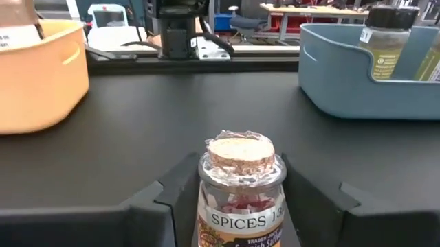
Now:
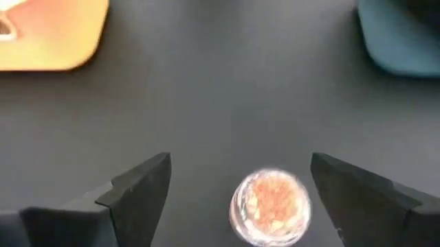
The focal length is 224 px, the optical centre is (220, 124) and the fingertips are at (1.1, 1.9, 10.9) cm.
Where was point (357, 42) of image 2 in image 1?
[308, 103]
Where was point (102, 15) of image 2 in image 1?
[79, 96]
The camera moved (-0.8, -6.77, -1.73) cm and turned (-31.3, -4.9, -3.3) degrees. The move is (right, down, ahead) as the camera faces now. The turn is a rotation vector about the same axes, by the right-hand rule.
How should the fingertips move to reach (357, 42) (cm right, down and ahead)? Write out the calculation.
Same point in image 1: (308, 103)
Lens distortion: small
Corrected for the turn = (308, 103) rotated by (31.3, 4.9, 3.3) degrees = (361, -39)
Parallax in y = -39 − 42 = -81 px
Pixels from centre = -39 − 124 = -163 px
Depth = (focal length × move down − pixels from centre × move ahead) ÷ parallax = (224 × (-6.77) − (-163) × (-1.73)) ÷ (-81) = (-1516.48 − 281.99) ÷ (-81) = -1798.47 ÷ (-81) = 22.2 cm
Right of the camera ≈ 13.8 cm
Down from the camera ≈ -8.3 cm
From the fingertips = (right, down, depth) − fingertips = (13.8, -8.3, 22.2) − (1.1, 1.9, 10.9) = (12.7, -10.2, 11.3) cm
Would the fingertips close on that exact spot? no
